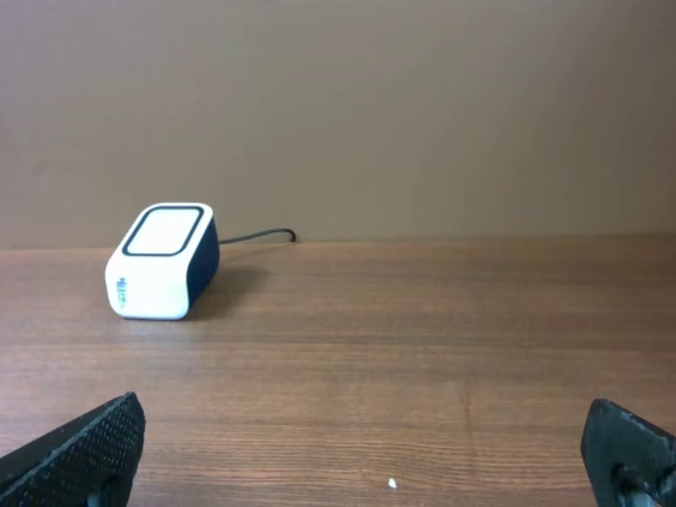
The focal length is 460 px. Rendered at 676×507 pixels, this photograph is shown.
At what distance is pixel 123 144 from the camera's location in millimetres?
606

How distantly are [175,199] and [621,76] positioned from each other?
58.5 cm

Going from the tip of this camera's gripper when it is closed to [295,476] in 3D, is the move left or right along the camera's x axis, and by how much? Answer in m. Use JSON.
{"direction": "left", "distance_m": 0.033}

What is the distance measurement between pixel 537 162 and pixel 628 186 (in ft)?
0.420

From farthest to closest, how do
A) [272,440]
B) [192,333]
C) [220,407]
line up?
[192,333] → [220,407] → [272,440]

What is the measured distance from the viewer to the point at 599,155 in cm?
55.9

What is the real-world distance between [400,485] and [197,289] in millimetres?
304

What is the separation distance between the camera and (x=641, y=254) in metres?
0.546

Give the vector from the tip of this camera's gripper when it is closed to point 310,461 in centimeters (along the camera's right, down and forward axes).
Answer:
(-2.3, 10.6, 21.6)

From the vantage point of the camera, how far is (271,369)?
0.400 metres

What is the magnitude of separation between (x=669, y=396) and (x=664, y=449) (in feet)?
1.136

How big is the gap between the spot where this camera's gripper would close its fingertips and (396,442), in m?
0.247

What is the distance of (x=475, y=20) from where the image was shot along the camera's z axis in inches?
19.85

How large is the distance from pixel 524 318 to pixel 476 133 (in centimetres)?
24.7

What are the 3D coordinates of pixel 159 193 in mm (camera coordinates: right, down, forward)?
(-241, -81, 634)

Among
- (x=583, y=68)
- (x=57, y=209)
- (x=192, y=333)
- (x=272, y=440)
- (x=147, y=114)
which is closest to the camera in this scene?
(x=272, y=440)

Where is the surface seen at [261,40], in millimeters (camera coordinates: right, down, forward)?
(-88, -248, 534)

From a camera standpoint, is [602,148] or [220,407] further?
[602,148]

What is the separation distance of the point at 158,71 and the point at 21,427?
1.333 feet

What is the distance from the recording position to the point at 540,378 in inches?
14.39

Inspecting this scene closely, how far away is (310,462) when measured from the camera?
1.015 ft

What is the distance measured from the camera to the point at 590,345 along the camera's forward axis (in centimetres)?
39.8

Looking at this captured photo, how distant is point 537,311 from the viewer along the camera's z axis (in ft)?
1.481

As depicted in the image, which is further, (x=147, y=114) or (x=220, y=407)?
(x=147, y=114)

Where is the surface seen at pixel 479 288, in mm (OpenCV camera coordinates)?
(158, 38, 499)

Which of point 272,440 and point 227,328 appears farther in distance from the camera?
point 227,328

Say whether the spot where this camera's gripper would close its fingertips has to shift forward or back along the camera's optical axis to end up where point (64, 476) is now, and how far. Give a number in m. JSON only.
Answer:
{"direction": "back", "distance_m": 0.022}
